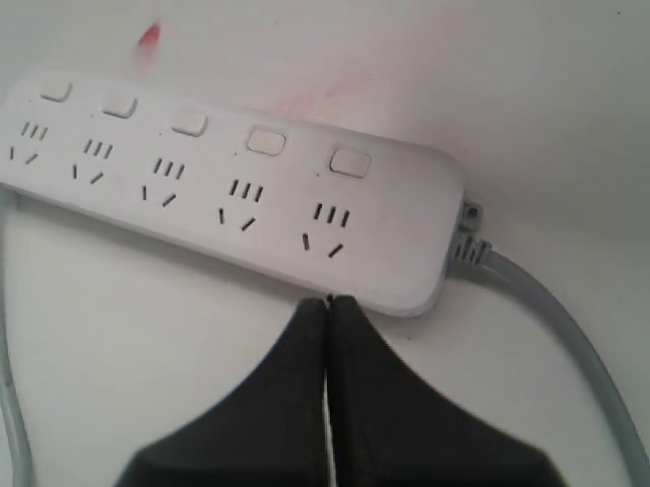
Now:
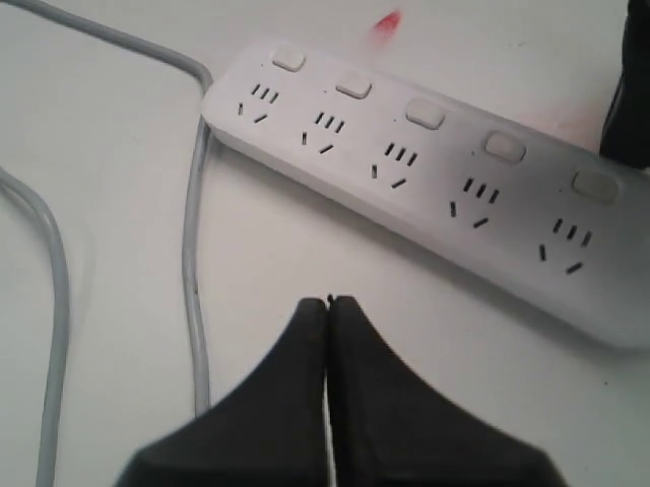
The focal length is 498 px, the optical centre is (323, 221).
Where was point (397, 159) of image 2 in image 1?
[165, 175]
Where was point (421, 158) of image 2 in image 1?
[188, 169]
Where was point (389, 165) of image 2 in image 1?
[158, 183]
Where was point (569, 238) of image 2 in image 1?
[329, 222]
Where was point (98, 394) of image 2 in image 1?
out of view
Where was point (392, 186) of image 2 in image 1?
[163, 204]
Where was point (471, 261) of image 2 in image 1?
[244, 264]
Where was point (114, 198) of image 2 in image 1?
out of view
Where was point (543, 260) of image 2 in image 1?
[307, 248]
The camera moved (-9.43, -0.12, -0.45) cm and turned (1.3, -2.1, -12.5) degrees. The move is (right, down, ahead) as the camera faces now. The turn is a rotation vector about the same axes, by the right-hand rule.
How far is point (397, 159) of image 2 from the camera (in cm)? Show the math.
In image 1: (165, 175)
Lens distortion: small
Corrected for the turn = (165, 175) rotated by (-1.3, 2.1, 12.5) degrees = (197, 156)
Shift in x = 197 − 397 = -200 px
Pixels from centre = 197 − 323 = -126 px
Depth = (focal length × move right − pixels from centre × move ahead) ÷ shift = (498 × (-9.43) − (-126) × (-0.45)) ÷ (-200) = (-4696.14 − 56.7) ÷ (-200) = -4752.84 ÷ (-200) = 23.8 cm
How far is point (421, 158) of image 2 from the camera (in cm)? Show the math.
In image 1: (188, 169)
Lens distortion: small
Corrected for the turn = (188, 169) rotated by (-1.3, 2.1, 12.5) degrees = (221, 155)
Shift in x = 221 − 421 = -200 px
Pixels from centre = 221 − 323 = -102 px
Depth = (focal length × move right − pixels from centre × move ahead) ÷ shift = (498 × (-9.43) − (-102) × (-0.45)) ÷ (-200) = (-4696.14 − 45.9) ÷ (-200) = -4742.04 ÷ (-200) = 23.7 cm
